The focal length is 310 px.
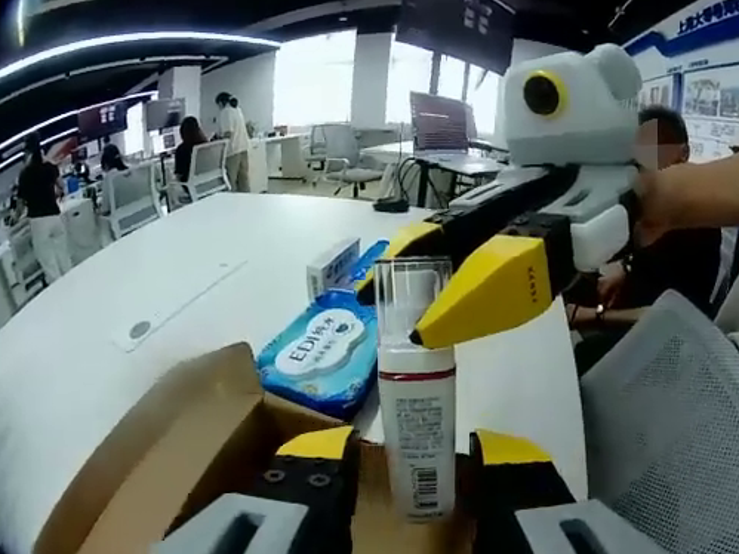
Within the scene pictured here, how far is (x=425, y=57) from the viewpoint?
356.9 cm

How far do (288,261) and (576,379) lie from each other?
0.501 metres

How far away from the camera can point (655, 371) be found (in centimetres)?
19.7

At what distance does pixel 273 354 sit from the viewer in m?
0.304

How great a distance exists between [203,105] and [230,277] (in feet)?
20.889

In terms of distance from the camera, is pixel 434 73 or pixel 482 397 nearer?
pixel 482 397

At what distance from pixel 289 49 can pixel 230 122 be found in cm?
250.0

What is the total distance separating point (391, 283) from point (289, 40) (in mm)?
5845

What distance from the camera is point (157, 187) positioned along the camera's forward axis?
7.104ft

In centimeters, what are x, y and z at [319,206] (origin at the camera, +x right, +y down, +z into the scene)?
(-14.7, -19.9, 87.2)

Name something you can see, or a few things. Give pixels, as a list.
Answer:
- clear-capped white bottle (415, 411)

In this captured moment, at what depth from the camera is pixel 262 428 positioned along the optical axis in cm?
18.8

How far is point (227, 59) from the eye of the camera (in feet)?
14.559

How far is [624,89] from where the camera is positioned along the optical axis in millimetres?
94

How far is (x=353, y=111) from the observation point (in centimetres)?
425.6

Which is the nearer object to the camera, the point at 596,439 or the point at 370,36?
the point at 596,439

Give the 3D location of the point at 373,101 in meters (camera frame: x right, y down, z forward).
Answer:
(-0.017, -2.589, 4.108)
